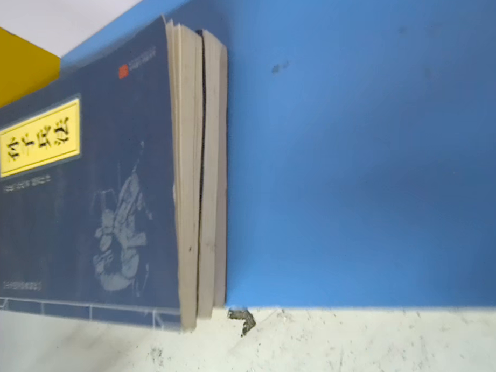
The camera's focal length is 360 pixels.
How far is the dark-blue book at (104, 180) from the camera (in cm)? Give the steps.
Real span ≈ 12.9 cm
Endpoints: (104, 321), (105, 54)
Span in the image = √((105 - 104)² + (321 - 54)²) = 267 px
Distance from the camera = focal length × real span / span in the image = 360 × 12.9 / 267 = 17.4 cm
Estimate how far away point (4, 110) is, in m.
0.246
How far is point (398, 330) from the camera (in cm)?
25.9
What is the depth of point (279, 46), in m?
0.178
